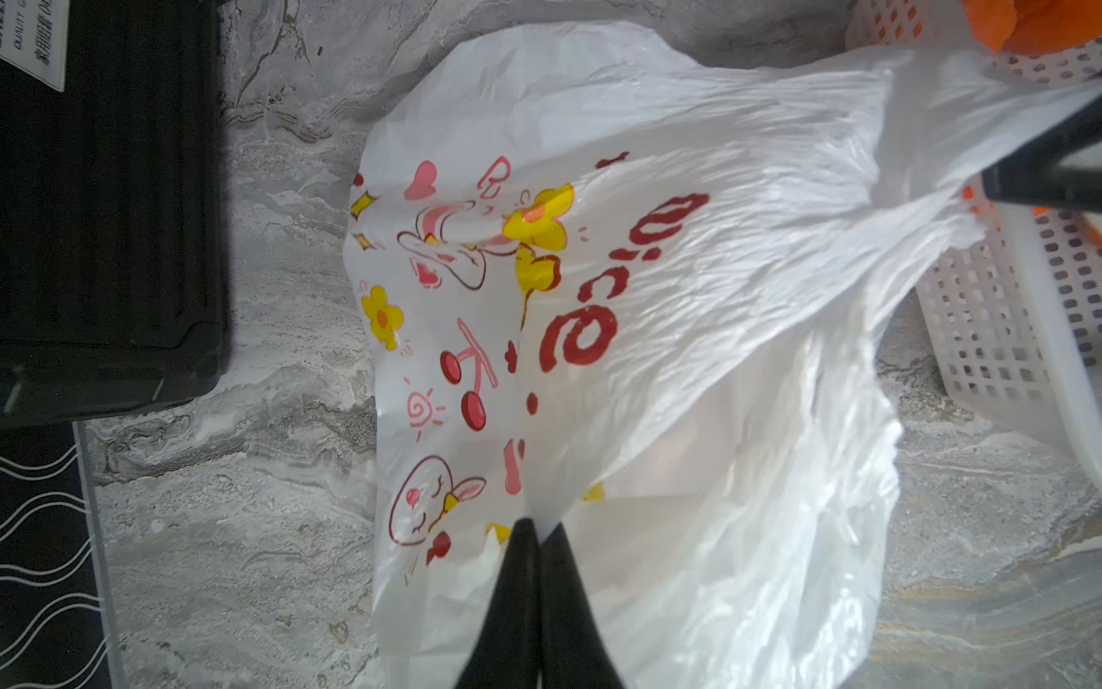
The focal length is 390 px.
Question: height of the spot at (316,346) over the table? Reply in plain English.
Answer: Its height is 0.000 metres.

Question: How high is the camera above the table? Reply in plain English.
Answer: The camera is at 0.292 metres.

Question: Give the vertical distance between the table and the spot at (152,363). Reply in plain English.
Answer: It's 0.071 metres up.

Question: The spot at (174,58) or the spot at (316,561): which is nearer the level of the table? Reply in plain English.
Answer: The spot at (316,561) is lower.

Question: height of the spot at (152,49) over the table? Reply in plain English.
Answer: Its height is 0.067 metres.

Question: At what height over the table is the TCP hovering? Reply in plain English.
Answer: The drop is 0.192 metres.

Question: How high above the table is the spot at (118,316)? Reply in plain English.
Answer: It's 0.091 metres up.

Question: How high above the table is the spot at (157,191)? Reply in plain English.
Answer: Its height is 0.067 metres.

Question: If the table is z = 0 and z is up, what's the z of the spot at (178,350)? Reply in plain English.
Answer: It's 0.054 metres up.

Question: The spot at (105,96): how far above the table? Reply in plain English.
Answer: Its height is 0.093 metres.

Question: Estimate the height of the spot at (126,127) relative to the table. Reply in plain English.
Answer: It's 0.083 metres up.

